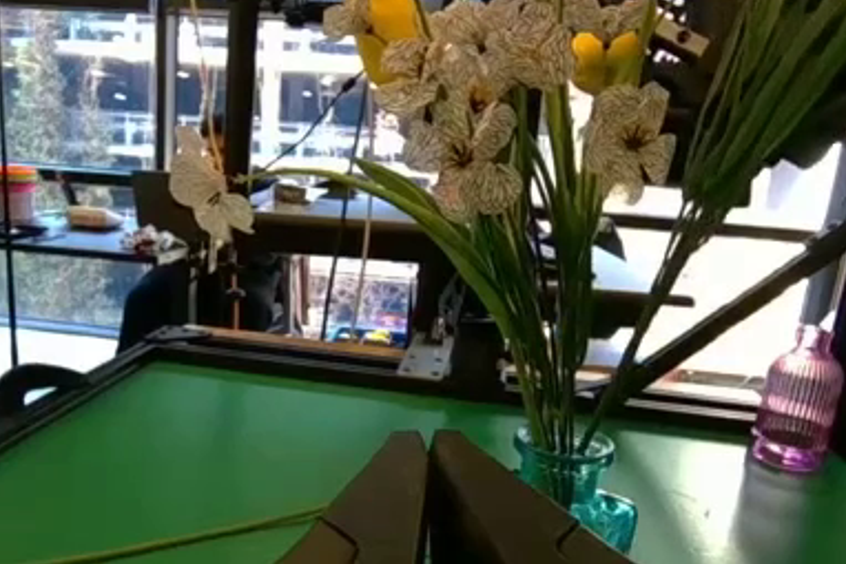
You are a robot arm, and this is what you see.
* **forward distance from the gripper tips along the tool axis to the vase at column 576, row 483:** 18 centimeters
* **the vase at column 576, row 483 in-plane fingertip correction:** 9 centimeters right, 12 centimeters down
